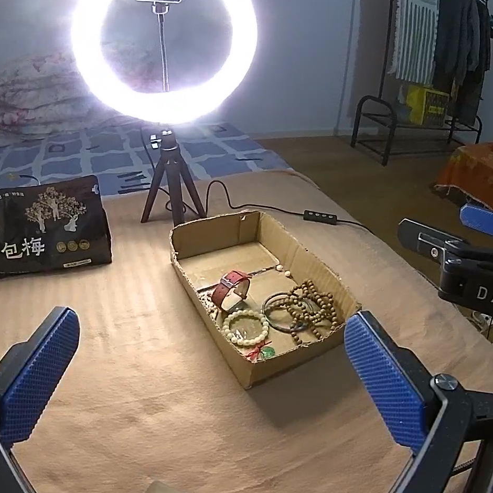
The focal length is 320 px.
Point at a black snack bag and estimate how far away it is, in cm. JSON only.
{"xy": [54, 226], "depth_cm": 45.7}
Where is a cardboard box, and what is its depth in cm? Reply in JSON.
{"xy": [249, 242], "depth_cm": 55.5}
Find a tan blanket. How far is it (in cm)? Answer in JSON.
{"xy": [296, 458], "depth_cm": 25.5}
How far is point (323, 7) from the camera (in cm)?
164.1
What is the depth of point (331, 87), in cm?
198.1
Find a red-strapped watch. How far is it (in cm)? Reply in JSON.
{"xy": [235, 282], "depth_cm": 39.5}
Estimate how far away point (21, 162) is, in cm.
89.3
